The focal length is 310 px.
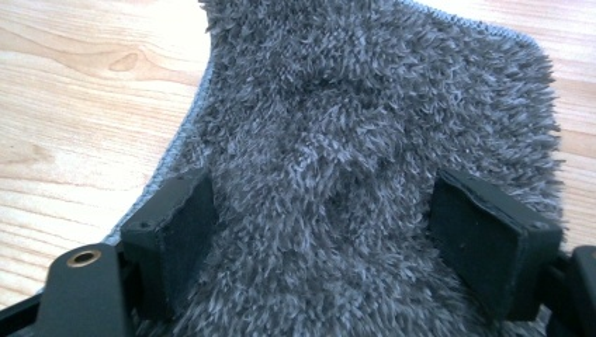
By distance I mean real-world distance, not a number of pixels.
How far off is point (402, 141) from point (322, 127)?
25 millimetres

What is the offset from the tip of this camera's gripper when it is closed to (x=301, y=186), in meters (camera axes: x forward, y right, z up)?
(-0.026, -0.008, 0.002)

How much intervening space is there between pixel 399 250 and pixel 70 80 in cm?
16.6

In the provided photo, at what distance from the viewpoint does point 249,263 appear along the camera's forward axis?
8.0 centimetres

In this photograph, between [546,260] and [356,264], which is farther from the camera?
[356,264]

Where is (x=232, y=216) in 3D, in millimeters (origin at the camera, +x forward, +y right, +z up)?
(86, -18, -14)

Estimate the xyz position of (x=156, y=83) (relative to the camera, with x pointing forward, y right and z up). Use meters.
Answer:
(0.146, -0.067, 0.041)

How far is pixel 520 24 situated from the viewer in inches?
6.67

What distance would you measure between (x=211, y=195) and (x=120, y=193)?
54 millimetres

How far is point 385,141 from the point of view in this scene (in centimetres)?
9.1

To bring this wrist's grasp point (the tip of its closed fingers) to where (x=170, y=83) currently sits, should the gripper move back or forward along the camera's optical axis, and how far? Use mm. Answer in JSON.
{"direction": "forward", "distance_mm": 34}

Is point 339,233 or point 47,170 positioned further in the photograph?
point 47,170

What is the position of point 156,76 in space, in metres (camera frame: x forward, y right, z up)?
(0.149, -0.069, 0.045)

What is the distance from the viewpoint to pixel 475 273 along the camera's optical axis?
0.236ft

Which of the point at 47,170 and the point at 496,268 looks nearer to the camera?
the point at 496,268

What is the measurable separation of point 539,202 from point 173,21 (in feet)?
0.614

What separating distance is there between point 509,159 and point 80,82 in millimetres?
181

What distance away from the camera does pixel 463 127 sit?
91 mm

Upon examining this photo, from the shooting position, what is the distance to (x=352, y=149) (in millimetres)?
89

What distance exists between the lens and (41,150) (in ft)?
0.415

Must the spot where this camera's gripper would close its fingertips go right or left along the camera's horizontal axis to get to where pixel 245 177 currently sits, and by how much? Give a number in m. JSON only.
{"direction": "left", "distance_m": 0.024}

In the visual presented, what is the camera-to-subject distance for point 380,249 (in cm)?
8.4

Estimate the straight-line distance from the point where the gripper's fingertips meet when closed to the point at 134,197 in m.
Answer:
0.071

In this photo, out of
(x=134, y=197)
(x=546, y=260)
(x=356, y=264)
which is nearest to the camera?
(x=546, y=260)

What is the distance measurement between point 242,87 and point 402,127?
0.052 meters

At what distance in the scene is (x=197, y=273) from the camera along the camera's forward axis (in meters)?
0.077

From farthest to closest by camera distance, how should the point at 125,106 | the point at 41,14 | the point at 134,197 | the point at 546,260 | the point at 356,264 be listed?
the point at 41,14 > the point at 125,106 > the point at 134,197 > the point at 356,264 > the point at 546,260
